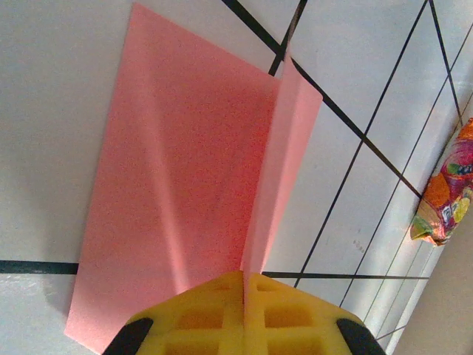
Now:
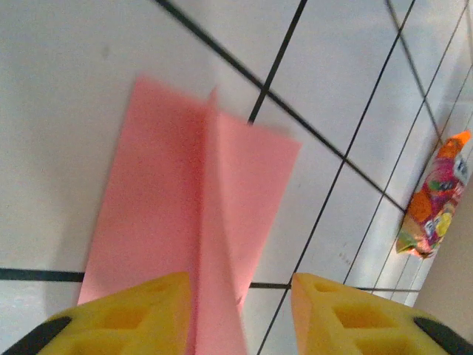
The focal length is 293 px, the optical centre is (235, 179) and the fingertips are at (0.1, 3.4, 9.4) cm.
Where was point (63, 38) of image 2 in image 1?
out of view
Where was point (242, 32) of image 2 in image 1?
out of view
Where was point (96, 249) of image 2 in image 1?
[91, 236]
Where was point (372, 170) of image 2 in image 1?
[390, 151]
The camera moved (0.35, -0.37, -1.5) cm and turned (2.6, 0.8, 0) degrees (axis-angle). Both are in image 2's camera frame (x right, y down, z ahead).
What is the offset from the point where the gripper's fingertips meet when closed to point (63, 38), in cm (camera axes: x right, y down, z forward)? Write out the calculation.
Match in image 1: out of view, so can't triangulate
Estimated depth ≈ 8.2 cm
Right of the camera = (x - centre x) × depth / focal length = (63 - 235) × 8.2 / 293 = -4.8 cm
Down from the camera = (y - centre y) × depth / focal length = (38 - 179) × 8.2 / 293 = -3.9 cm
Offset = (right, down, depth) - fingertips = (-4.8, -3.9, 8.2) - (0.1, 3.4, 9.4) = (-4.9, -7.3, -1.2) cm
Between the fingers? no
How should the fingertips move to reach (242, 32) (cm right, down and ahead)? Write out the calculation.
Match in image 1: out of view, so can't triangulate
Estimated depth ≈ 12.1 cm
Right of the camera = (x - centre x) × depth / focal length = (242 - 235) × 12.1 / 293 = 0.3 cm
Down from the camera = (y - centre y) × depth / focal length = (32 - 179) × 12.1 / 293 = -6.1 cm
Offset = (right, down, depth) - fingertips = (0.3, -6.1, 12.1) - (0.1, 3.4, 9.4) = (0.2, -9.5, 2.7) cm
Between the fingers? no
